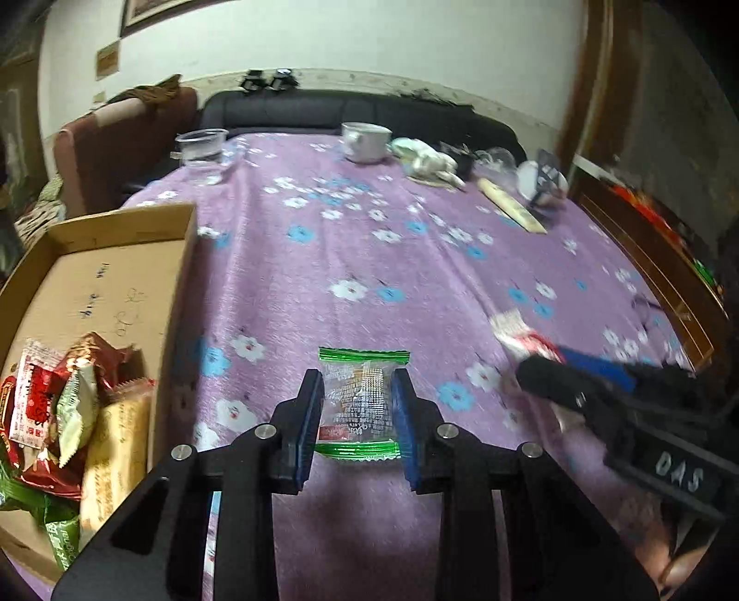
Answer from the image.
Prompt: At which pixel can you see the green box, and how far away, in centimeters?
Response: no green box in view

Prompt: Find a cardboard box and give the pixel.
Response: (180, 278)

